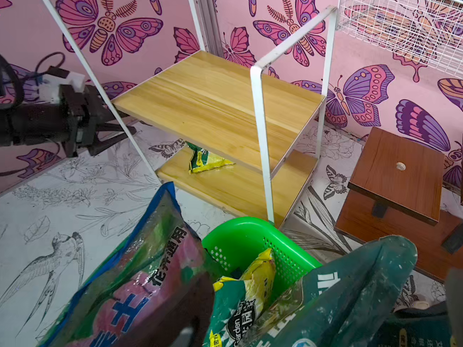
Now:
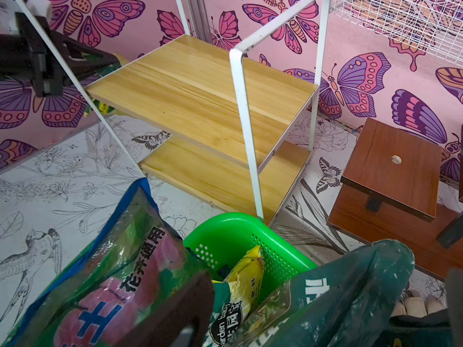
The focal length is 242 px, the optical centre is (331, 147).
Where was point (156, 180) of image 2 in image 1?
hidden
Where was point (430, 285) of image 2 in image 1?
[436, 289]
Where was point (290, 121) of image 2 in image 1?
[299, 130]
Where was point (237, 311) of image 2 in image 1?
[251, 309]
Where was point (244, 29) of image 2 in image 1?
[254, 44]
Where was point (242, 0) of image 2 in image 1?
[252, 17]
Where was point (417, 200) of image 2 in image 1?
[420, 204]
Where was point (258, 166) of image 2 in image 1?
[270, 172]
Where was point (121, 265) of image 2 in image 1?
[149, 260]
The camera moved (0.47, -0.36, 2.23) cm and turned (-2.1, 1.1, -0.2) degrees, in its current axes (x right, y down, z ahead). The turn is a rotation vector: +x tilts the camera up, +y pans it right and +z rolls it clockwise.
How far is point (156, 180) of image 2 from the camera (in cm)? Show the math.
Match in image 1: hidden, so can't triangulate
Estimated depth ≈ 49.9 cm
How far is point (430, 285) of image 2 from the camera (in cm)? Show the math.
Match in image 1: (436, 289)
Lens distortion: small, but non-square pixels can throw off triangulation
Estimated depth ≈ 45.4 cm
